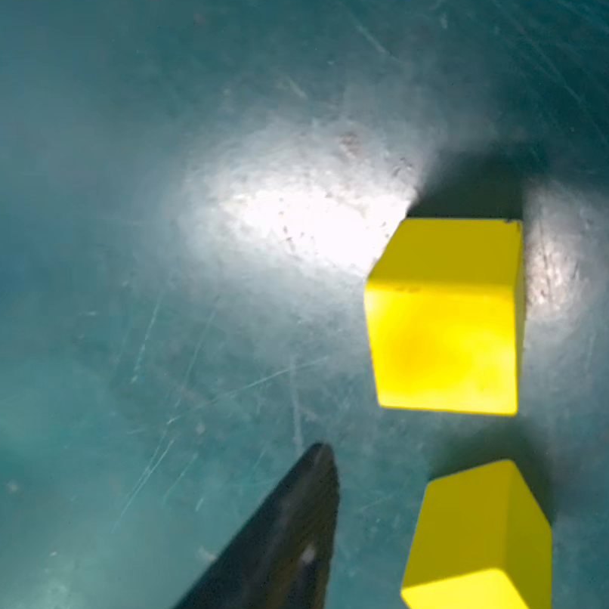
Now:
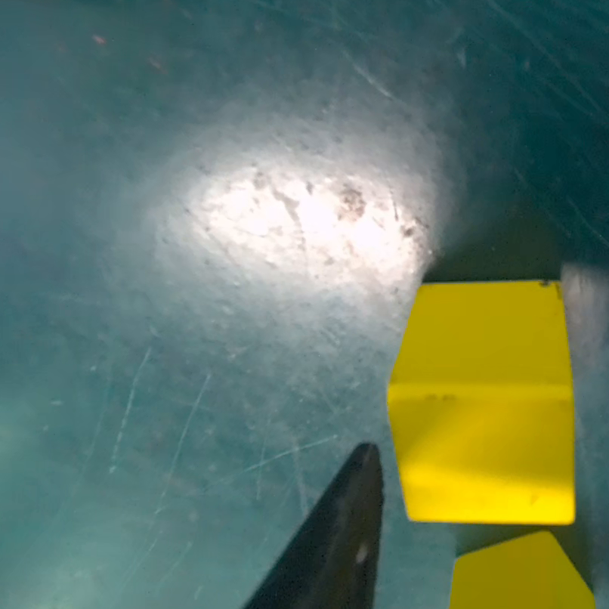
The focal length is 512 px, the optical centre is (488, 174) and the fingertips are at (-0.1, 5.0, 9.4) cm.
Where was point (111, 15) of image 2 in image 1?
out of view
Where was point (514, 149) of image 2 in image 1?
[485, 102]
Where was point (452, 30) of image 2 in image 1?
out of view
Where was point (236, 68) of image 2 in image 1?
[262, 24]
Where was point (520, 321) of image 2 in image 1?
[483, 245]
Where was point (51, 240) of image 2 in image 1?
[101, 166]
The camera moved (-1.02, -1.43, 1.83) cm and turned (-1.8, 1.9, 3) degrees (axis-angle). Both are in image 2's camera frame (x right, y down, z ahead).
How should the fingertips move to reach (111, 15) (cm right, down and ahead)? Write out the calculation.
In image 1: out of view, so can't triangulate
Depth by eye ≈ 9.2 cm
Right of the camera ≈ -6.8 cm
Down from the camera ≈ -2.7 cm
From the fingertips = (right, down, depth) - fingertips = (-6.8, -2.7, 9.2) - (-0.1, 5.0, 9.4) = (-6.7, -7.7, -0.2) cm
If I closed now, would that point be between the fingertips? no
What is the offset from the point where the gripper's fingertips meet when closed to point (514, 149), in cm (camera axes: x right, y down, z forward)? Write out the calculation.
In image 1: (485, 102)
Lens distortion: small
With the camera's turn undone = (485, 102) rotated by (1.8, -1.9, -3) degrees = (464, 86)
Parallax in y = 86 - 149 = -63 px
Pixels from centre = 86 - 174 = -88 px
Depth = (focal length * move down - pixels from centre * move ahead) / parallax = (512 * (-1.43) - (-88) * 1.83) / (-63) = (-732.16 - (-161.04)) / (-63) = -571.12 / (-63) = 9.1 cm
Right of the camera = (x - centre x) * depth / focal length = (514 - 488) * 9.1 / 512 = 0.5 cm
Down from the camera = (y - centre y) * depth / focal length = (149 - 174) * 9.1 / 512 = -0.4 cm
From the fingertips = (right, down, depth) - fingertips = (0.5, -0.4, 9.1) - (-0.1, 5.0, 9.4) = (0.6, -5.4, -0.3) cm
If I closed now, would that point be between the fingertips? no
